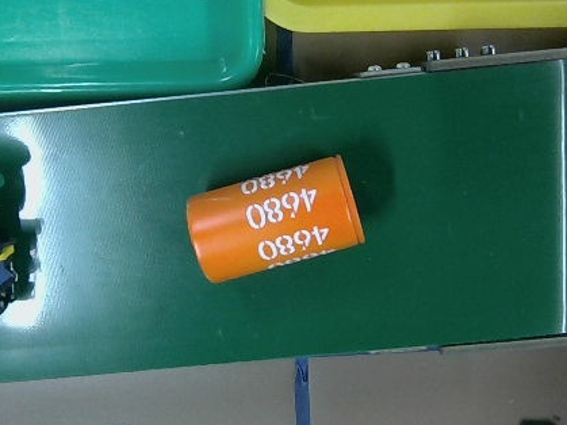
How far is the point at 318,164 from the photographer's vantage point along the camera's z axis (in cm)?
30.7

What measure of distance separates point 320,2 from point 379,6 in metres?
0.03

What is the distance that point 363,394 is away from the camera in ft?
1.43

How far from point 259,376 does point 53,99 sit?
8.82 inches

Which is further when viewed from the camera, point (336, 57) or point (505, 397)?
point (505, 397)

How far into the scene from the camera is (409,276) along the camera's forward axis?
34.3cm

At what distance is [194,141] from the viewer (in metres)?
0.33

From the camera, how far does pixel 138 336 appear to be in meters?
0.35

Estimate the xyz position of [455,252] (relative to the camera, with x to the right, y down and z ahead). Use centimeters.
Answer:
(9.2, 2.1, 34.0)

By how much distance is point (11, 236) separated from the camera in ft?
1.12

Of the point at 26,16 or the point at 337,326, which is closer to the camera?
the point at 337,326

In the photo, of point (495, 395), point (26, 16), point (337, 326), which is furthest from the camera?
point (495, 395)

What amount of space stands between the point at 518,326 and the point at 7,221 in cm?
28.5

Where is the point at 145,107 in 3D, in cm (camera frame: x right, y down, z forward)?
(-7.2, -5.4, 32.6)

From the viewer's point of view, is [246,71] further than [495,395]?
No

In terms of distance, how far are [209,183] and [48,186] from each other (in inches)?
3.40

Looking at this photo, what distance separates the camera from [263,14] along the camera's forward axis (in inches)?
13.85

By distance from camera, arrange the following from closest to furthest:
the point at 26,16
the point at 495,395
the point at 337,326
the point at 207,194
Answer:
the point at 207,194 < the point at 337,326 < the point at 26,16 < the point at 495,395

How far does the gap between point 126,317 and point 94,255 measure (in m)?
0.04

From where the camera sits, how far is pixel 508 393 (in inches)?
17.12

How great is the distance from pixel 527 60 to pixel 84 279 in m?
0.26

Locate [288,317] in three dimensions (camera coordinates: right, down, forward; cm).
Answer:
(0.3, 5.8, 34.7)

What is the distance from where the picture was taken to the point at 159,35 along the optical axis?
0.38 metres
